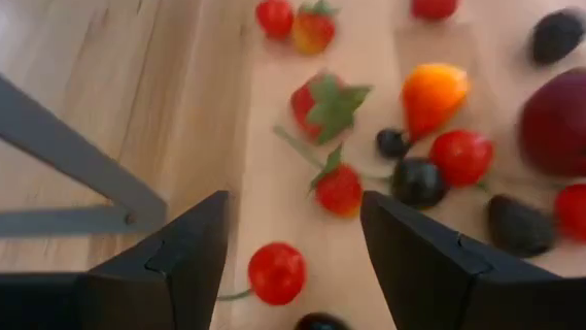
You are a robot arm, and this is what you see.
(1) In the camera image, which one lacks the other on its right side: the red round fruit located at (x=276, y=266) or the dark berry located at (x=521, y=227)?
Solution: the dark berry
(2) If you faced the camera, which of your ears, right or left, would be farther from the dark berry?
Solution: right
